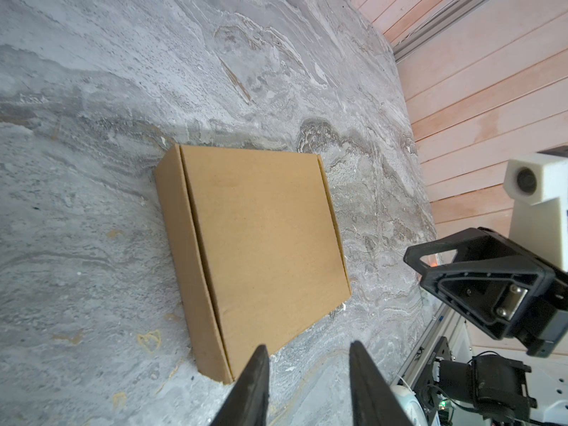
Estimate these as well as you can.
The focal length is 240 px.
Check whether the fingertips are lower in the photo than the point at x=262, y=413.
no
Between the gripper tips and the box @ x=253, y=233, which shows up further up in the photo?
the box @ x=253, y=233
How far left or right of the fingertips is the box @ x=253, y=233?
1.7 inches to the left
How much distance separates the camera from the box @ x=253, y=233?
~7.0 inches
